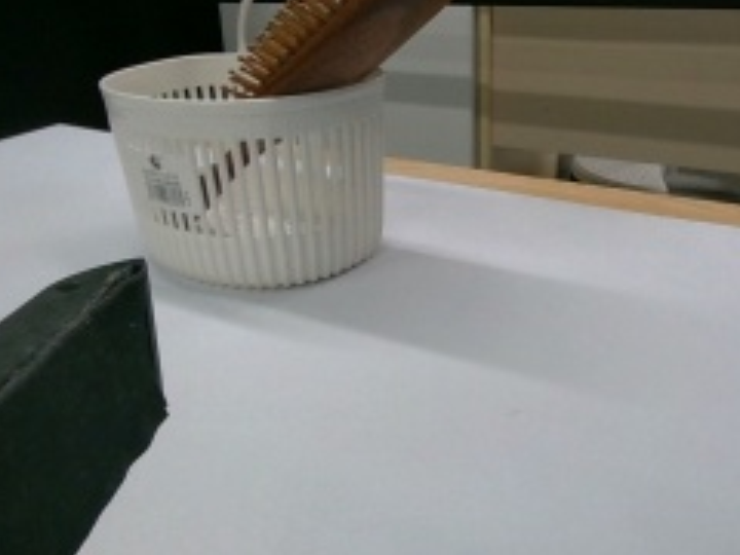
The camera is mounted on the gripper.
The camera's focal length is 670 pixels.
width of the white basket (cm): 13.2
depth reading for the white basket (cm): 31.5
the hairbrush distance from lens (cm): 28.4
